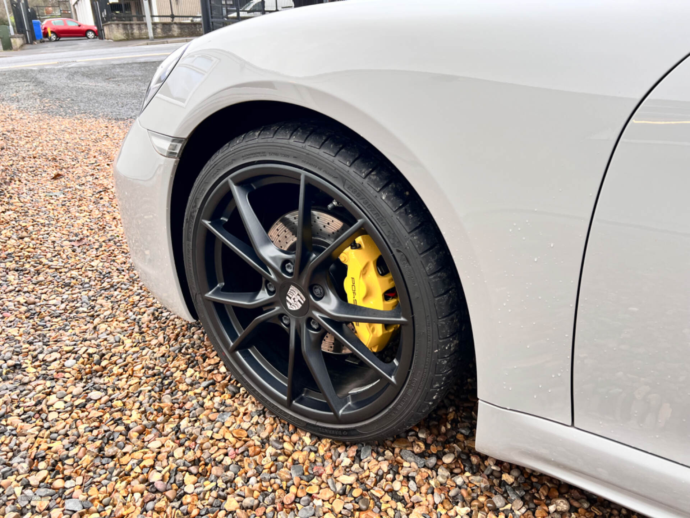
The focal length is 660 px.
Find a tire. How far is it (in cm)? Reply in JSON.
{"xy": [396, 245], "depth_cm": 116.4}
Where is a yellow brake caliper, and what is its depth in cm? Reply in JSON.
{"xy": [369, 290], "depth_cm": 132.4}
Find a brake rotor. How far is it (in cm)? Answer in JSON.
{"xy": [319, 238], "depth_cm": 136.9}
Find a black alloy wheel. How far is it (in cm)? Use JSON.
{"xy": [303, 291], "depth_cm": 130.8}
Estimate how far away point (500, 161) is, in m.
1.007
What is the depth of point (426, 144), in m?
1.064
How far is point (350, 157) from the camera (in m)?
1.200
